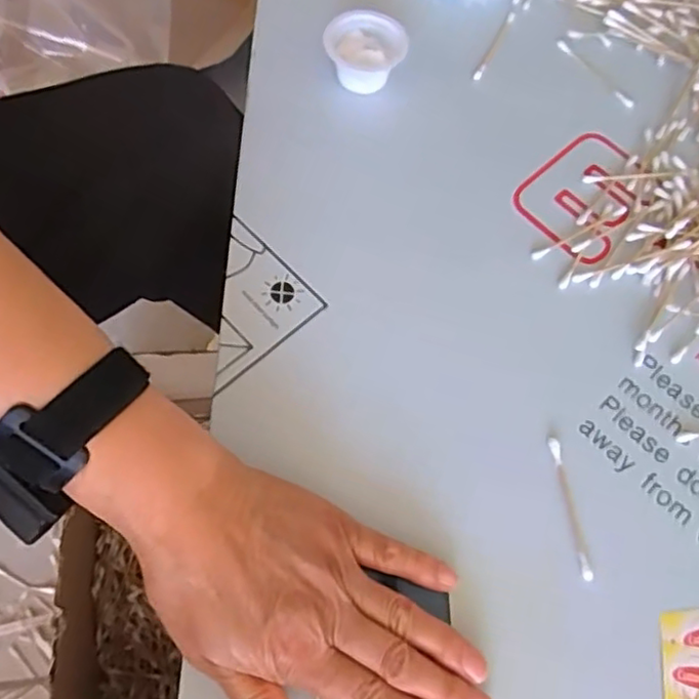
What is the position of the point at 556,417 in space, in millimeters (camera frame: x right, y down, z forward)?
(114, 38, 363)

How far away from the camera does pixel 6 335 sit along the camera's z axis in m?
0.249

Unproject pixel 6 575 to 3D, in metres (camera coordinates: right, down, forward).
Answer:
(-0.376, 0.248, 0.723)

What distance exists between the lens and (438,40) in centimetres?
46.6

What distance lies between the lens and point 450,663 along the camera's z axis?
29.9cm

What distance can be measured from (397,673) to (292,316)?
19.2cm

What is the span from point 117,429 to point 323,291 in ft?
0.518

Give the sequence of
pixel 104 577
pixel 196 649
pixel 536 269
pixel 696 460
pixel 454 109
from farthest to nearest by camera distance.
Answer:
pixel 104 577 > pixel 454 109 > pixel 536 269 > pixel 696 460 > pixel 196 649

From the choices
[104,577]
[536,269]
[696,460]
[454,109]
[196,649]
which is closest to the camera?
[196,649]

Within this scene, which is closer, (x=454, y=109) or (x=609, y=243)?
(x=609, y=243)

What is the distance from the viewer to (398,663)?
29.2 cm

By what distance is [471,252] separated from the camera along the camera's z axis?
40.3cm

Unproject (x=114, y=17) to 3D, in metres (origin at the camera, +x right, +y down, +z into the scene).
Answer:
(-0.326, -0.460, 0.911)

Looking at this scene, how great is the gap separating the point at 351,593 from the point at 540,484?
0.118m

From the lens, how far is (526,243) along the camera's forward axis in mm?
408

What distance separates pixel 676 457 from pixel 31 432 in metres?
0.320

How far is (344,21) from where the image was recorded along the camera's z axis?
1.423 feet

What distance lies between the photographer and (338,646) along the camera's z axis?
0.290m

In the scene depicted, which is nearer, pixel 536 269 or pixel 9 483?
pixel 9 483

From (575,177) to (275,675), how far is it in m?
0.340

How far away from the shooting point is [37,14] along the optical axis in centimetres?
93.2

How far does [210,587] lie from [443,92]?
351 mm

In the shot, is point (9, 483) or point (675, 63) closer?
point (9, 483)
